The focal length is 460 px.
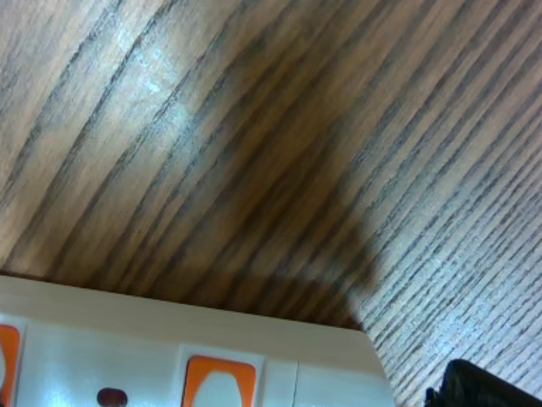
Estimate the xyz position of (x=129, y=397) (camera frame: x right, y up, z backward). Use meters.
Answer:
(-0.032, -0.043, -0.098)

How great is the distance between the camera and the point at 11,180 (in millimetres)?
107

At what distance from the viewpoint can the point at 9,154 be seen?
10.5cm

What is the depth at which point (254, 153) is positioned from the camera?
108mm

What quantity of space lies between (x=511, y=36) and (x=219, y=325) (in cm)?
9.2

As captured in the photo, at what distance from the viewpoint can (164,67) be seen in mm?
101

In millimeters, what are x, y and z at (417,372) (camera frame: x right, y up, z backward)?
(40, -46, -129)

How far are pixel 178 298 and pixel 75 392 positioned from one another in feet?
0.109

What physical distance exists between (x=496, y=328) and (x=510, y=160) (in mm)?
45

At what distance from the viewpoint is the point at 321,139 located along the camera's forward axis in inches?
4.28

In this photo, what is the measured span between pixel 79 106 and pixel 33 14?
0.022 meters

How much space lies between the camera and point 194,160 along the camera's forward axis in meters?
0.108

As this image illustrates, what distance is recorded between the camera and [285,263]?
0.384ft

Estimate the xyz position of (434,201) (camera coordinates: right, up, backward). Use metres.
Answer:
(0.039, 0.000, -0.115)

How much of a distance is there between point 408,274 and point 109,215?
0.253 ft

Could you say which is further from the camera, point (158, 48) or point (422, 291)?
point (422, 291)

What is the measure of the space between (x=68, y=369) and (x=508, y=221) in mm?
110

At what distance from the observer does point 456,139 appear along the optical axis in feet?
0.366

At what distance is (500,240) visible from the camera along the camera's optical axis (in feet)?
0.392

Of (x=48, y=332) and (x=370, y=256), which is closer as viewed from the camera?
(x=48, y=332)

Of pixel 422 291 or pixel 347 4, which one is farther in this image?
pixel 422 291
